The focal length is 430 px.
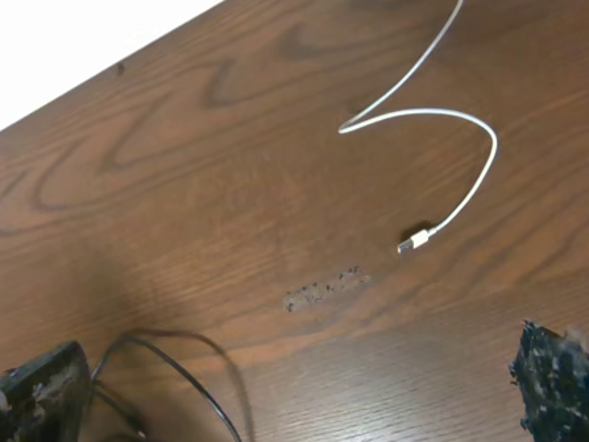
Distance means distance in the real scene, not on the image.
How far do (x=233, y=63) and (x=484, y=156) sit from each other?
25.0cm

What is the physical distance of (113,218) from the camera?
0.452 m

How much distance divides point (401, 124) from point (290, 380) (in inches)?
9.55

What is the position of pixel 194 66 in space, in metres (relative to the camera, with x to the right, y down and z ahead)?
(-0.103, -0.159, 0.438)

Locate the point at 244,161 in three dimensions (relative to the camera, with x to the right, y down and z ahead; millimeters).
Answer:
(-48, -57, 410)

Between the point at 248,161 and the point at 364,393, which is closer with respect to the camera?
the point at 364,393

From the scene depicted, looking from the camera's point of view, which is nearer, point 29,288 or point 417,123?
point 417,123

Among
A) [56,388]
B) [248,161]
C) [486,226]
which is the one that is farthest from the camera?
[248,161]

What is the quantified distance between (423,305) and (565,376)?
0.911 ft

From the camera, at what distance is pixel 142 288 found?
43.2 cm

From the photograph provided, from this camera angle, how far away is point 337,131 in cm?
38.5

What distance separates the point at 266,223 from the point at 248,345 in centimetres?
11.2

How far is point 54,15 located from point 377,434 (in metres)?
0.463

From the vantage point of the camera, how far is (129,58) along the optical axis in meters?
0.465

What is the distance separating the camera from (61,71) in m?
0.457

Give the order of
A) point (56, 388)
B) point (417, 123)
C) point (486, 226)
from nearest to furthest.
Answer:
point (56, 388), point (486, 226), point (417, 123)

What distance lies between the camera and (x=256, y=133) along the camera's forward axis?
409 mm

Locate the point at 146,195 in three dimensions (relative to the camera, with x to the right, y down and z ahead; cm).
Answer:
(-15.3, -2.6, 44.1)

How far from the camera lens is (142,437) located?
41.6cm

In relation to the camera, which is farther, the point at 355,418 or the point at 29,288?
the point at 29,288

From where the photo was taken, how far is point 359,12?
389mm

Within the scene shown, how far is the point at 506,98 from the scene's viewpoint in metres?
0.344

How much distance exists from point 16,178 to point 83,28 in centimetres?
20.6
